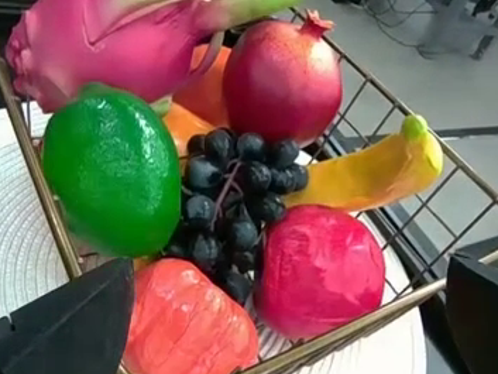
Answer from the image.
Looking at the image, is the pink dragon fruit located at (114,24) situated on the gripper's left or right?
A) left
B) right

A)

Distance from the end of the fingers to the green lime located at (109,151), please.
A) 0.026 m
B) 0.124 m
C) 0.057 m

B)

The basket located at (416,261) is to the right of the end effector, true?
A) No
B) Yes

B)

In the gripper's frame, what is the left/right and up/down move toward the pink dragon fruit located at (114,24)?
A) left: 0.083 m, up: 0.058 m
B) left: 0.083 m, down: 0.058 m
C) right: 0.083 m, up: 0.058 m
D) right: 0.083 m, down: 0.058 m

A)

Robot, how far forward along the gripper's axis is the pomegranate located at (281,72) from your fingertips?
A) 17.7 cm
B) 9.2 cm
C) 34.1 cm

A)

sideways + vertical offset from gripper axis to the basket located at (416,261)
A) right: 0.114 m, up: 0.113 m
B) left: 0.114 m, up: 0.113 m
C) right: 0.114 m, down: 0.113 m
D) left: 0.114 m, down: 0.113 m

C)

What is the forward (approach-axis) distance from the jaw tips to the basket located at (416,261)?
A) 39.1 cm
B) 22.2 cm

B)

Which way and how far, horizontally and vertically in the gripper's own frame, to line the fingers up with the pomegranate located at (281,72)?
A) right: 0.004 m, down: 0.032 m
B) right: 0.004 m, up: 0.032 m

B)

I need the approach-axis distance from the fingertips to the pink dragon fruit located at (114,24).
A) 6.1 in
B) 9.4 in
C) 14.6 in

A)

